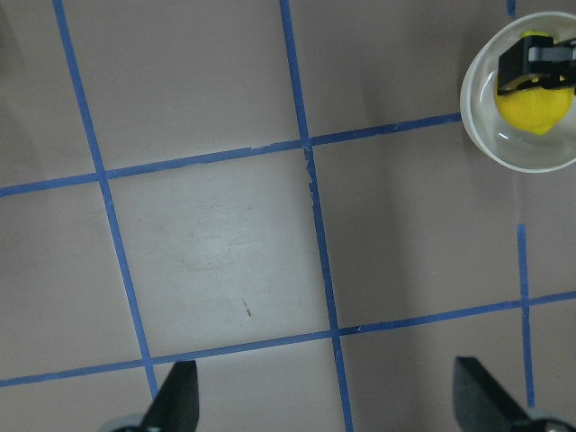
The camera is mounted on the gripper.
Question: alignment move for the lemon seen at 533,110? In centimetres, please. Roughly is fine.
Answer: 22 right, 13 up

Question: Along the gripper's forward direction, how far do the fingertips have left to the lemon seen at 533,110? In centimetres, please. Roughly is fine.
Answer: 27

